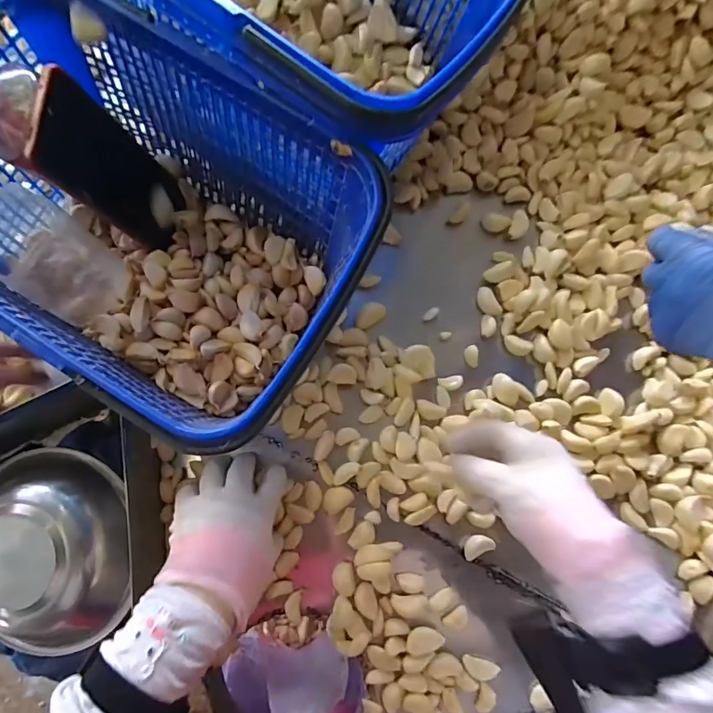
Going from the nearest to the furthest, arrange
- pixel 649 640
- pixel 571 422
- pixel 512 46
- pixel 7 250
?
pixel 649 640 < pixel 7 250 < pixel 571 422 < pixel 512 46

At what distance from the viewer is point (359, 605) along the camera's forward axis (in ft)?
1.340

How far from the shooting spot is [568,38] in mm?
565

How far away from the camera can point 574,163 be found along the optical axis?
58.0 centimetres

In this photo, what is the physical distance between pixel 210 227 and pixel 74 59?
16.4cm

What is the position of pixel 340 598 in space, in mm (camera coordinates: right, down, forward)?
(-17, 234, 406)

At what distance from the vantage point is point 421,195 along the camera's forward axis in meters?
0.546

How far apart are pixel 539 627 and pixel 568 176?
472mm

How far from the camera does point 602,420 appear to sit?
492mm

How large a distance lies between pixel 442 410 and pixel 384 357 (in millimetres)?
79

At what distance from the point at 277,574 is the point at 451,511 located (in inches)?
7.09

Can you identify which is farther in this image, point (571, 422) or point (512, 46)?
point (512, 46)

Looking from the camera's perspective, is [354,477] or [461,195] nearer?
[354,477]

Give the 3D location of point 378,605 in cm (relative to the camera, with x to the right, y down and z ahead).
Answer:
(1.9, 24.5, 41.6)

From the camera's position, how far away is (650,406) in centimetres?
50.9

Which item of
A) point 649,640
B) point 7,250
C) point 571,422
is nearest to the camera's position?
point 649,640

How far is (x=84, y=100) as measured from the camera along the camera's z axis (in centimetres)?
34.7

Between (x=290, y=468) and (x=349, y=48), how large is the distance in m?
0.401

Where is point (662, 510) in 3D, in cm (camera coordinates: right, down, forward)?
(29.2, 15.7, 47.5)

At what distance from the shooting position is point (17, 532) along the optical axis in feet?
1.116

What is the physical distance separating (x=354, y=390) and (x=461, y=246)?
22.8cm

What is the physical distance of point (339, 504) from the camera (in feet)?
1.397

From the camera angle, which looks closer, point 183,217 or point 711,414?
point 183,217
